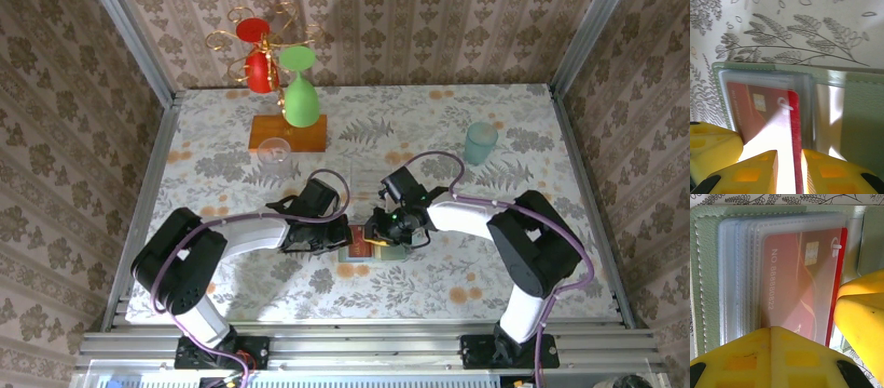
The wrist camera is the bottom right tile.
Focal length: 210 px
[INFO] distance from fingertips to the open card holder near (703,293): 0.036 m
